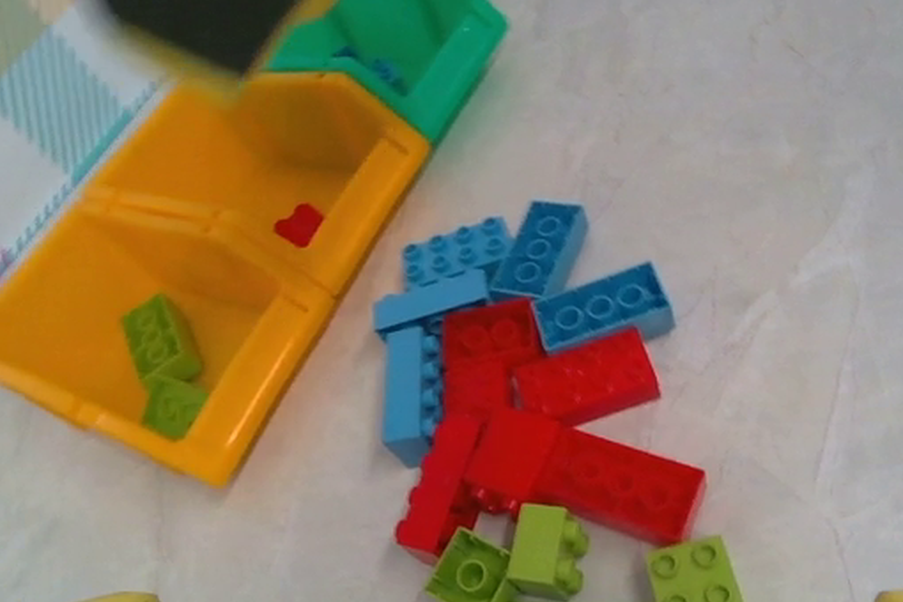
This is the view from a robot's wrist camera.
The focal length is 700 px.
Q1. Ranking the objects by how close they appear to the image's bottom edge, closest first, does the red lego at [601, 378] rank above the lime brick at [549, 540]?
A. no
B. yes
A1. A

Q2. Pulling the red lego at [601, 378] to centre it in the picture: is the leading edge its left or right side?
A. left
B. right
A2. A

